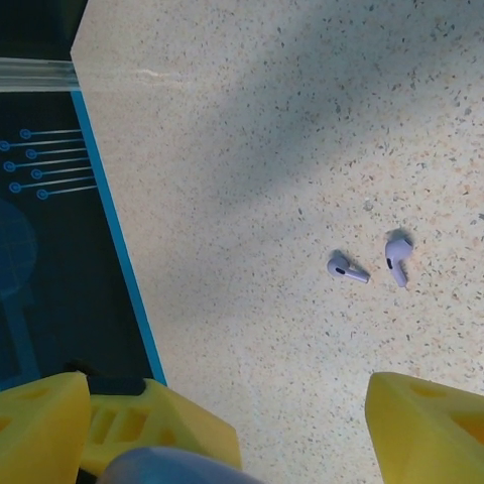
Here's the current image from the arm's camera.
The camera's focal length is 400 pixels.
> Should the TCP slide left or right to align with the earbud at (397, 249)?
Right, I think.
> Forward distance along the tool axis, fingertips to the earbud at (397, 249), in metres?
Roughly 0.158 m.
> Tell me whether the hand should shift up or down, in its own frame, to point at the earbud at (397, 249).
You'd move down.
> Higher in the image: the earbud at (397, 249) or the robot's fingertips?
In the image, the earbud at (397, 249) appears higher than the robot's fingertips.
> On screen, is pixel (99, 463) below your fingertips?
Yes.
